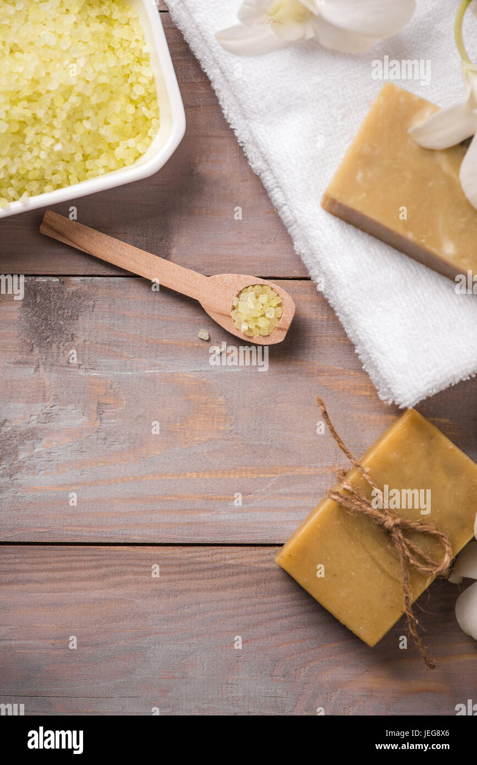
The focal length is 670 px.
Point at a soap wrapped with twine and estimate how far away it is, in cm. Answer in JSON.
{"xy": [392, 529], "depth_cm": 27.3}
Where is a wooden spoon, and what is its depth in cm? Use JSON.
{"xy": [170, 274], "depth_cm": 29.4}
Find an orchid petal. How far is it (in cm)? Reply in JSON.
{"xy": [249, 39], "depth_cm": 26.5}
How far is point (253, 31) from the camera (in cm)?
26.4
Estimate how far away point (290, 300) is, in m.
0.29
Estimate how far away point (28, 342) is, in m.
0.30
